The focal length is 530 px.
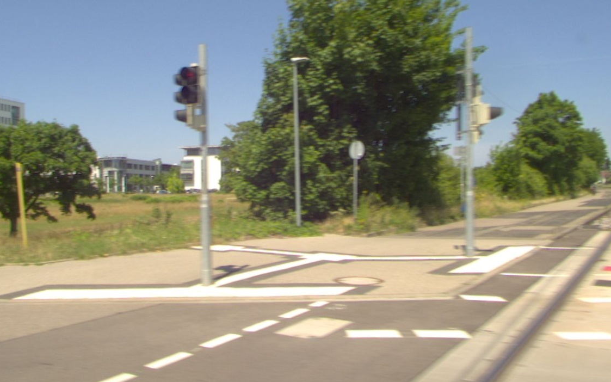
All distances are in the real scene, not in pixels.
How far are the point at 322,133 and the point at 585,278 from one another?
39.7 ft

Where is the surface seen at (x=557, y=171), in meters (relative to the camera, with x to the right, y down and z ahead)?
(28.40, -2.11, 64.83)

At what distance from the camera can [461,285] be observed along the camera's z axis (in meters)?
8.32

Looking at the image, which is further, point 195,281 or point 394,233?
point 394,233

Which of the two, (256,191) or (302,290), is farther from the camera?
(256,191)

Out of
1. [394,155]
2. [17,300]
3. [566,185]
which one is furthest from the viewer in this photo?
[566,185]

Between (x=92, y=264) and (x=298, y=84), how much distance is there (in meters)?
10.6

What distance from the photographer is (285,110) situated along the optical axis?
751 inches

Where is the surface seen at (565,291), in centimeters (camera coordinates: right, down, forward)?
(376, 141, 831)

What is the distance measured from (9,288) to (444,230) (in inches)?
623

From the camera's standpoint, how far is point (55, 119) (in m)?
30.2

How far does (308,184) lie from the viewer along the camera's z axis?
18197 mm

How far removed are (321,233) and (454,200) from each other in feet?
53.6

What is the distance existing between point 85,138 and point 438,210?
68.0ft

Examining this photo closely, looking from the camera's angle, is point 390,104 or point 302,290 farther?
point 390,104

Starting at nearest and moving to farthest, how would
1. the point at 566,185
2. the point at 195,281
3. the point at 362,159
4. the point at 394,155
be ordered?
the point at 195,281 → the point at 362,159 → the point at 394,155 → the point at 566,185

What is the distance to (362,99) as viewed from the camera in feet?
64.4

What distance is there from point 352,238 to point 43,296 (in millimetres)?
10923

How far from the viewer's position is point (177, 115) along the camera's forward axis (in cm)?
803

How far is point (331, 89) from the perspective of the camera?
18470 millimetres

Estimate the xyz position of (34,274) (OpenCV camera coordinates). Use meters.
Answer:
(-4.66, 1.38, 8.69)

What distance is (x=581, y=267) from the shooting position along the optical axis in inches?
419

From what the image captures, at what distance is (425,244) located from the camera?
14434 mm
